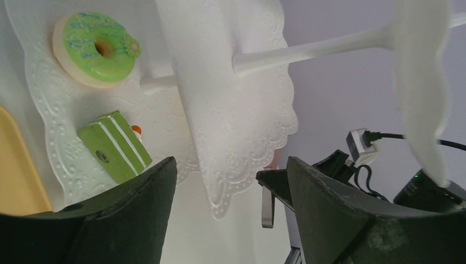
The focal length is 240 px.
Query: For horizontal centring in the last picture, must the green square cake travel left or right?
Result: Right.
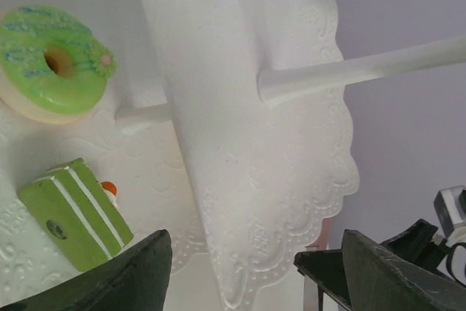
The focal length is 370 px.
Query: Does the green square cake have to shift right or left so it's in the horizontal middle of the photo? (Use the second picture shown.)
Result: Right.
